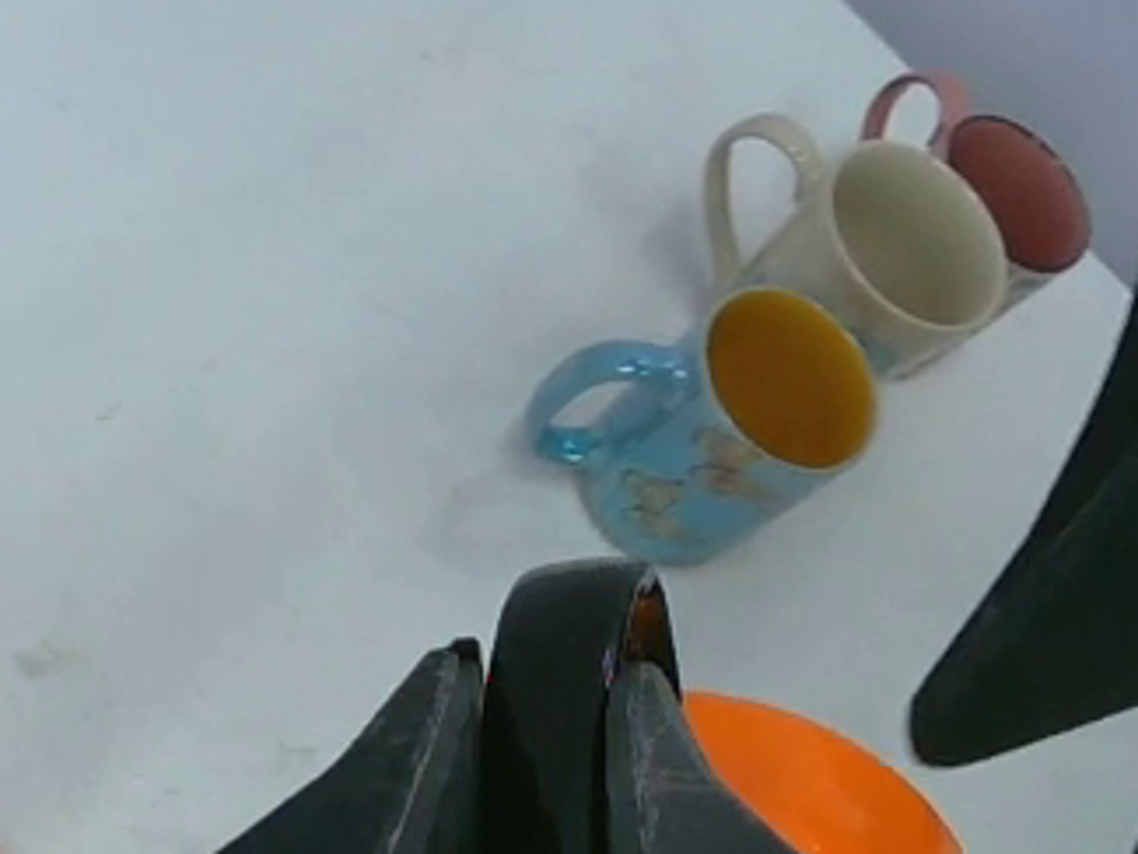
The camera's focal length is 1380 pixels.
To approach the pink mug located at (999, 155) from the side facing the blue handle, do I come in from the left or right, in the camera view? left
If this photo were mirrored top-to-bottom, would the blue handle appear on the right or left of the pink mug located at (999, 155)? left
